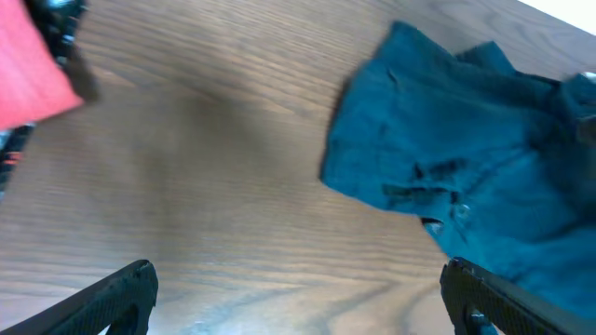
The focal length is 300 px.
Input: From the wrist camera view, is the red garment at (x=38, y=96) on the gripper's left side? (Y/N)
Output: Y
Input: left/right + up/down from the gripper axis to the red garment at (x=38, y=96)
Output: Move the gripper 176 mm to the left and 27 mm up.
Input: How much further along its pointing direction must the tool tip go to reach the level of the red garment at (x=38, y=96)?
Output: 132 mm in the pointing direction.
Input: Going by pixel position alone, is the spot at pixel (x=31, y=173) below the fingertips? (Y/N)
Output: N.
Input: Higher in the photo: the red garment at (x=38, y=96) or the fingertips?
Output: The red garment at (x=38, y=96) is higher in the photo.
